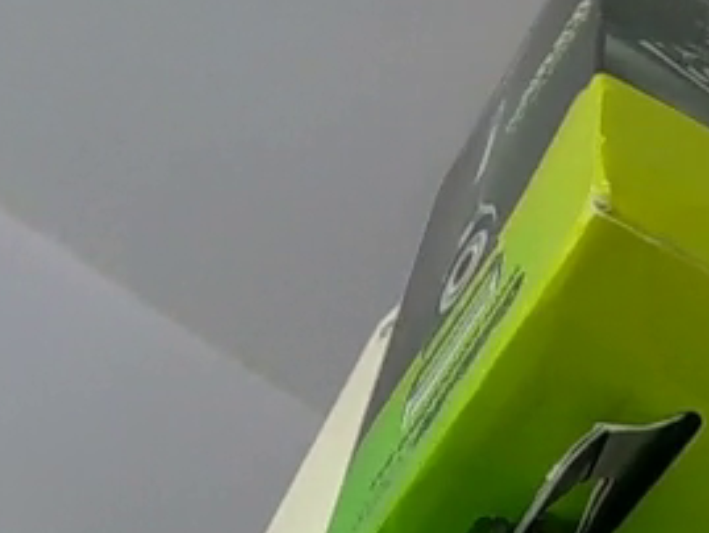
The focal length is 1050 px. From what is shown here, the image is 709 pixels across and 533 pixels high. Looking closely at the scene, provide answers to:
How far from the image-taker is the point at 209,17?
55.8cm

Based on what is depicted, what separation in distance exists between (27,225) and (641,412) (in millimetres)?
653

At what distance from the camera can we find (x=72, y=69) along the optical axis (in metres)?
0.62

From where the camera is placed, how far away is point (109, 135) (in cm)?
64.8

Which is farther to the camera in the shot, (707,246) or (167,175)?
(167,175)

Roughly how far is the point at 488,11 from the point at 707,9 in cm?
26.9

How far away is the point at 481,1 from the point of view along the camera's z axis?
1.580ft

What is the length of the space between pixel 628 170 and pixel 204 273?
1.908 ft

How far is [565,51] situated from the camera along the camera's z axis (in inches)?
7.82

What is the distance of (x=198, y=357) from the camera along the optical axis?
0.76 meters

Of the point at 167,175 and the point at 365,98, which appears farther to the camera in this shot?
the point at 167,175

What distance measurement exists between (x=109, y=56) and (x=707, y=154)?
496mm

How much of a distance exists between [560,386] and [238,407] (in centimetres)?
63.9

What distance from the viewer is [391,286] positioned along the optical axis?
2.097 ft

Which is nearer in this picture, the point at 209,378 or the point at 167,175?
the point at 167,175

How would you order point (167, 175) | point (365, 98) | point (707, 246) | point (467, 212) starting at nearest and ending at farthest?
point (707, 246), point (467, 212), point (365, 98), point (167, 175)

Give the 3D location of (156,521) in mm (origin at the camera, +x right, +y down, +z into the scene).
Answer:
(-127, 165, 693)

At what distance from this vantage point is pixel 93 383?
716 millimetres

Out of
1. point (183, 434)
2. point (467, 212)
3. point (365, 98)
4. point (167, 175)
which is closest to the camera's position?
point (467, 212)

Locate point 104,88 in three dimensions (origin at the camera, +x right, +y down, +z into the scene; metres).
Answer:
(-0.133, -0.095, 0.623)

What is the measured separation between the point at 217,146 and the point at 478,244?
0.45 metres

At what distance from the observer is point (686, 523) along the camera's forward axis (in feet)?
0.46

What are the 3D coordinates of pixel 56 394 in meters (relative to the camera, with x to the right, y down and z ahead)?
(-0.186, 0.083, 0.700)
